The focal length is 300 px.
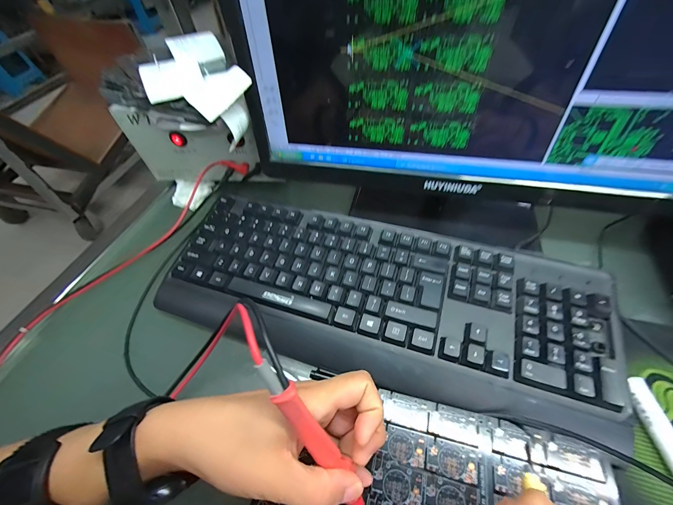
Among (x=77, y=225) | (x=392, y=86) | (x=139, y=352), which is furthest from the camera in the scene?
(x=77, y=225)

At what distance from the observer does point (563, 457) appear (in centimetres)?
21.6

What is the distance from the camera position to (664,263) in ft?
1.012

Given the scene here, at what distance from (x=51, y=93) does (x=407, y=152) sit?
67.88 inches

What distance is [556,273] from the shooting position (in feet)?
0.931

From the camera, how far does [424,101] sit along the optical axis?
0.871 ft

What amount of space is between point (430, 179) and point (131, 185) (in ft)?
4.927

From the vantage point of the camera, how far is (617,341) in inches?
9.77

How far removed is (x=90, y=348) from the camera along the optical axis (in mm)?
365

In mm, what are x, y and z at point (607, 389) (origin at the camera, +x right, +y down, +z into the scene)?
(210, 106, 226)

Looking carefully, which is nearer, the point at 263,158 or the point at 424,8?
the point at 424,8

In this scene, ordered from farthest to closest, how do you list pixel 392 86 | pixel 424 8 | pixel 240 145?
pixel 240 145 > pixel 392 86 > pixel 424 8

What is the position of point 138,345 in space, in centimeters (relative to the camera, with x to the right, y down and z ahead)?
(-20.4, 9.6, 30.9)

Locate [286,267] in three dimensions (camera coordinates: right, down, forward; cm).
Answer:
(-5.3, 1.6, 31.4)

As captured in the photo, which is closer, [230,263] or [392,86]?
[392,86]

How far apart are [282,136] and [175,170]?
0.691ft

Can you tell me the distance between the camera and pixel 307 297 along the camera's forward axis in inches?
11.68

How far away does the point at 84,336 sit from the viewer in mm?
357

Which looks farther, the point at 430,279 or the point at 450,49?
the point at 430,279

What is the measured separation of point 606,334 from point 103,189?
164.8cm

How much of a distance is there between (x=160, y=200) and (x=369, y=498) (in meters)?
0.457

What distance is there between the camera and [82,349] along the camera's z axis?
0.358 meters

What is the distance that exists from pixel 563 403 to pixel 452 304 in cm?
10.7
